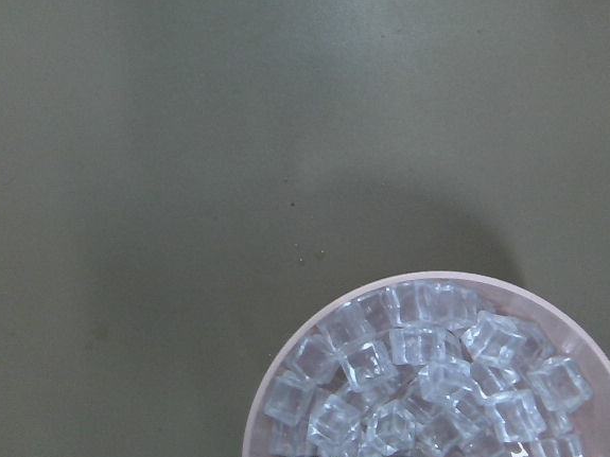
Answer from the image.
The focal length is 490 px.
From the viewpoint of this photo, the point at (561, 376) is 27.3cm away.
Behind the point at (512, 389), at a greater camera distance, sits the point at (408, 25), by 5.1cm.
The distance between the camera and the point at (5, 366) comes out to 35.5cm.
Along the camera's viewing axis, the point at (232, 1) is 33.6cm out.
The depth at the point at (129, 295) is 35.0cm.
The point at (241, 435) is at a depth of 35.2cm.
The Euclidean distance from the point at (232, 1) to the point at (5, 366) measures 30.4cm.
